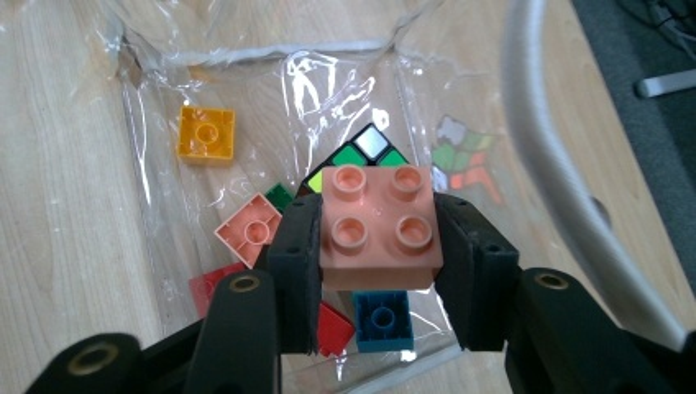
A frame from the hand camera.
**Width of the orange brick seen at 206,133 please.**
32 mm.

**Find the depth of the blue brick seen at 381,320.**
212 mm.

**Compare the depth of the pink four-stud brick seen at 378,225 and the smaller pink brick seen at 248,232; which is closer to the camera?**
The pink four-stud brick.

